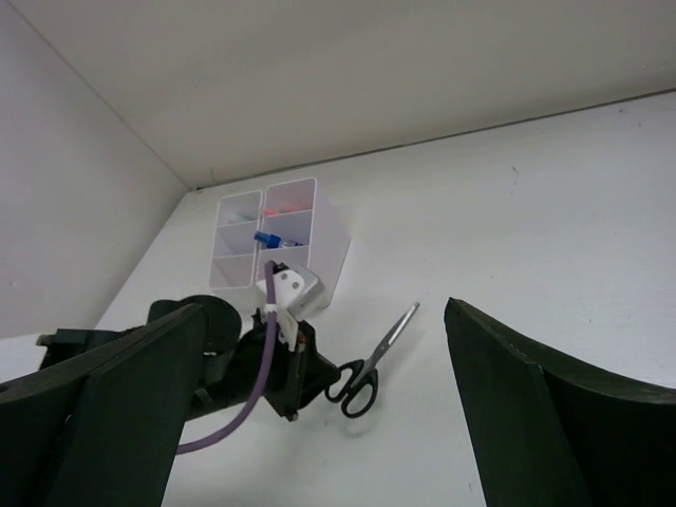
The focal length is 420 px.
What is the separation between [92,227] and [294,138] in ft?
1.625

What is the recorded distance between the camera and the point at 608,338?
42.9 centimetres

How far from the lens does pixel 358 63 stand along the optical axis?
0.727m

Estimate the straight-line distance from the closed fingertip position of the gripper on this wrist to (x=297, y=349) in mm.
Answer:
257

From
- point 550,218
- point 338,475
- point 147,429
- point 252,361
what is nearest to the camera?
point 147,429

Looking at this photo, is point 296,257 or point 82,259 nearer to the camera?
point 296,257

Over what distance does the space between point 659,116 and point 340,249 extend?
496 mm

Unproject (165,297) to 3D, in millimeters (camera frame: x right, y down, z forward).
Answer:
(-354, 82, 842)

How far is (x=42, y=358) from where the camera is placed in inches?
12.69

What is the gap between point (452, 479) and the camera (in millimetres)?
409

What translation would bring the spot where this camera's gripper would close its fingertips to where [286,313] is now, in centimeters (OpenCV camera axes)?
(-4.2, 3.1, 22.3)

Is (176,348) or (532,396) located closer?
(532,396)

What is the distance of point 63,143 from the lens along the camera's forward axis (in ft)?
2.930

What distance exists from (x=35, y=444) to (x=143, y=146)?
1.137 meters

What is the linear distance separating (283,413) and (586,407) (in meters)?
0.391

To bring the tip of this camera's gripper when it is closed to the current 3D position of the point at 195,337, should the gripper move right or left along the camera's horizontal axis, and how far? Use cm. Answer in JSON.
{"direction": "left", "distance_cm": 4.2}

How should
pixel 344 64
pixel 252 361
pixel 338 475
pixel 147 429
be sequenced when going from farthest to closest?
pixel 344 64 > pixel 338 475 > pixel 252 361 > pixel 147 429

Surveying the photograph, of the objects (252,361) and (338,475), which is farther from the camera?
(338,475)

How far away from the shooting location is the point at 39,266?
830 mm

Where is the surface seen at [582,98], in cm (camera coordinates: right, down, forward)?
(39.1, -25.4, 66.5)

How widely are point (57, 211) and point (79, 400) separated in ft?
3.181

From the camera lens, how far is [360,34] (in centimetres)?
68.4

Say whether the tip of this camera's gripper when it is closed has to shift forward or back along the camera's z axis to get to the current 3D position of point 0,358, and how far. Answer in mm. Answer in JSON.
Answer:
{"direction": "forward", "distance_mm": 165}

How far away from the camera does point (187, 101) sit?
909 mm

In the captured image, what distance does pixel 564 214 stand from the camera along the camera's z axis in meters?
0.550

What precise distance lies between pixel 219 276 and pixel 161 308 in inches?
14.98

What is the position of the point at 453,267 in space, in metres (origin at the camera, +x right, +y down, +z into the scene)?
(0.156, 0.015, 0.574)
